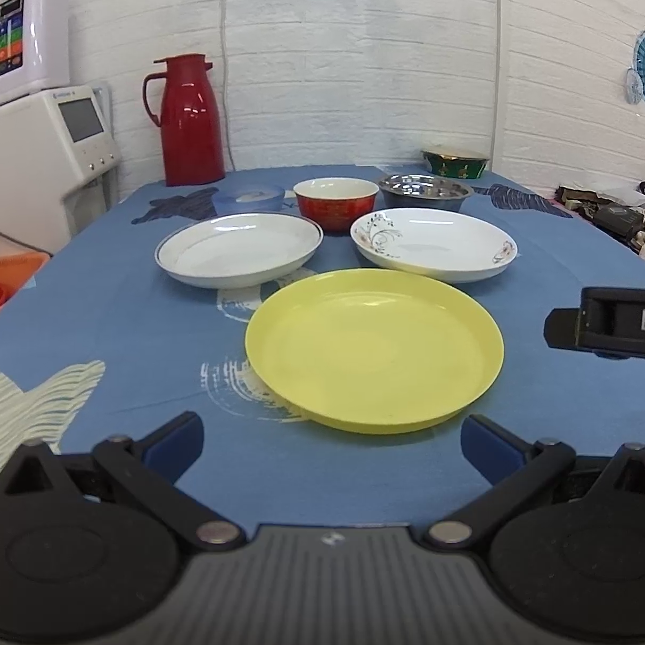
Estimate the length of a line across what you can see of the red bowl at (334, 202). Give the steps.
Physical size ≈ 8.9 cm
Edges: (298, 205), (373, 205)
Apparent size = 373 - 298 = 75 px
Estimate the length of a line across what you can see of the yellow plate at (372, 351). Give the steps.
Physical size ≈ 17.5 cm
Edges: (246, 351), (503, 351)
Apparent size = 503 - 246 = 257 px
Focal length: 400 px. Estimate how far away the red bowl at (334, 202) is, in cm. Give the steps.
Depth = focal length * physical size / apparent size = 400 * 8.9 / 75 = 47.5 cm
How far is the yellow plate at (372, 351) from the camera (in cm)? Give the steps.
Depth = focal length * physical size / apparent size = 400 * 17.5 / 257 = 27.2 cm
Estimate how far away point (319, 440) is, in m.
0.22
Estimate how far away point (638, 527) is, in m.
0.05
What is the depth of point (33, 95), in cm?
49.3
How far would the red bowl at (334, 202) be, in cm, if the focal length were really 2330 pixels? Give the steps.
Depth = focal length * physical size / apparent size = 2330 * 8.9 / 75 = 276.5 cm
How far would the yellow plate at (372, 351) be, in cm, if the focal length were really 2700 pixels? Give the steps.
Depth = focal length * physical size / apparent size = 2700 * 17.5 / 257 = 183.9 cm
